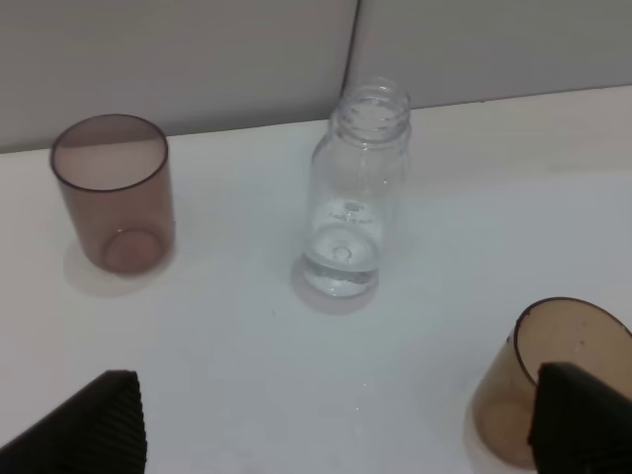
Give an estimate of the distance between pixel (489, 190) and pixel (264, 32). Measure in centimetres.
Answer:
23.3
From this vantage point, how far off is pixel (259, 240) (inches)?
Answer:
18.2
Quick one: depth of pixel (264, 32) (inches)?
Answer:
19.5
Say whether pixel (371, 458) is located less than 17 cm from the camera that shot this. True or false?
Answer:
false
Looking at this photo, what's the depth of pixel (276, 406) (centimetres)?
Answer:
37.2
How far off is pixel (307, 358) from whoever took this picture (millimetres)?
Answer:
396
